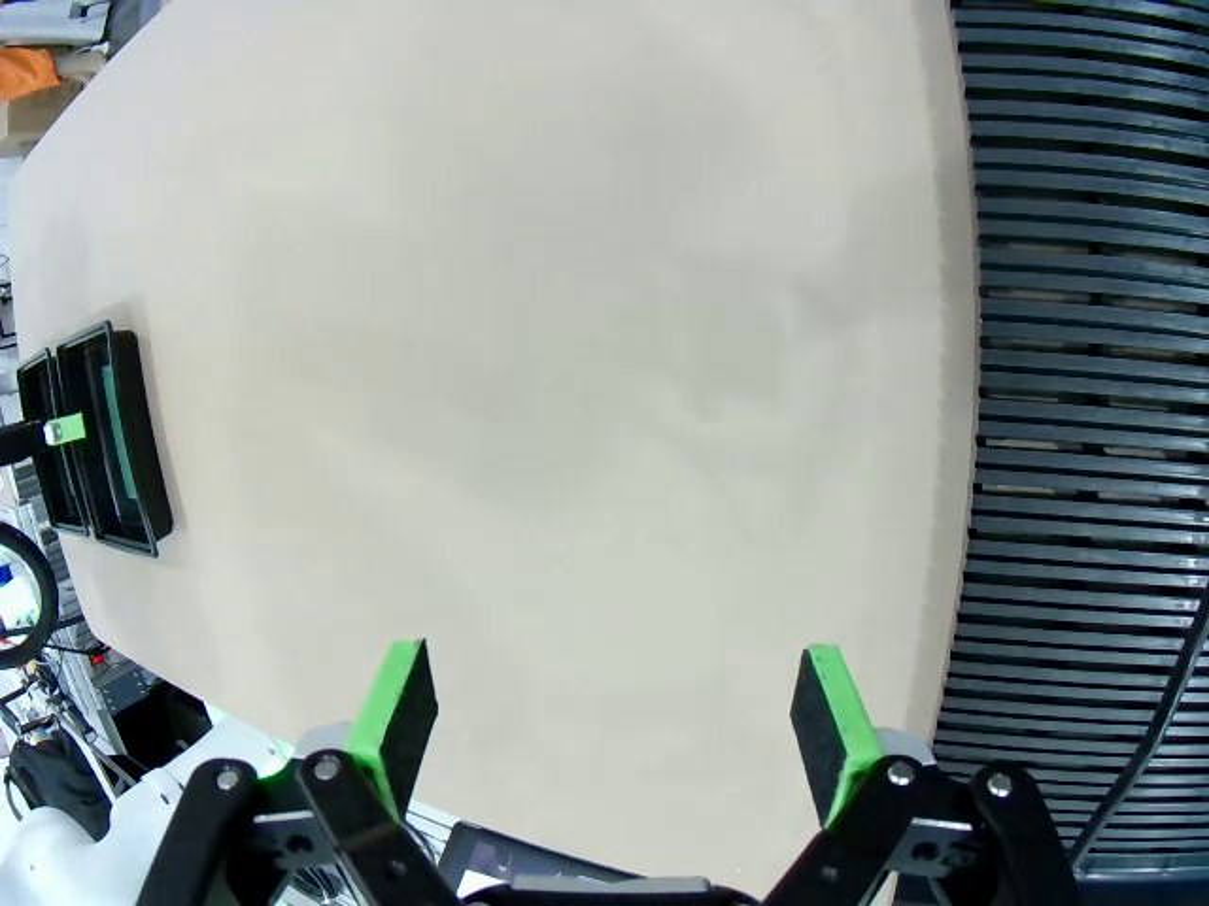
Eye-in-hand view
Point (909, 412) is 0 millimeters above the table.
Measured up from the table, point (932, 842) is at 166 millimeters.
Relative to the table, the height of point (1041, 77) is 24 millimeters.
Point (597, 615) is 0 millimeters above the table.
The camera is 244 millimeters above the table.
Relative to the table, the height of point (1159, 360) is 18 millimeters.
